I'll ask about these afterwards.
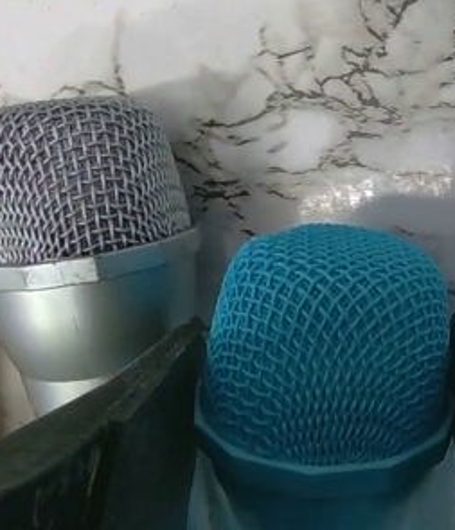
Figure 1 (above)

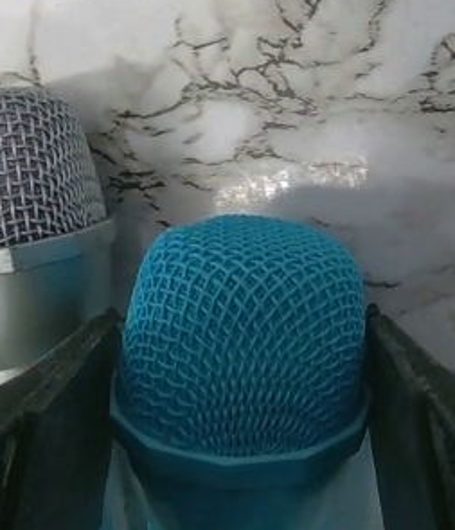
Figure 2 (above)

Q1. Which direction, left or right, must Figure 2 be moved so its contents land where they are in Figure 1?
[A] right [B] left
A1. [A] right

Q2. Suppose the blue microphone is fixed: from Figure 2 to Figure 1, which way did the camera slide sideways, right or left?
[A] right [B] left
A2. [B] left

